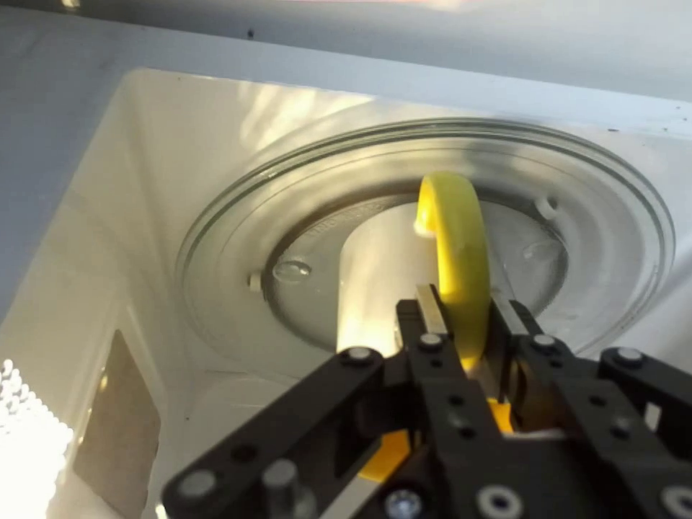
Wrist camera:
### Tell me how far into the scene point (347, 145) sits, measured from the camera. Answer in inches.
7.7 inches.

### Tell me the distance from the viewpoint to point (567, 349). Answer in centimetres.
12.4 centimetres.

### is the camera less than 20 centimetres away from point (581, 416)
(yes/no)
Yes.

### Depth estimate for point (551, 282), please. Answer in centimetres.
27.8 centimetres.

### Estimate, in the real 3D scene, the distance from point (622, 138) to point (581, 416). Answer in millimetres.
157 millimetres.

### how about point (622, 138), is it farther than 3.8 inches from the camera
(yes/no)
Yes.

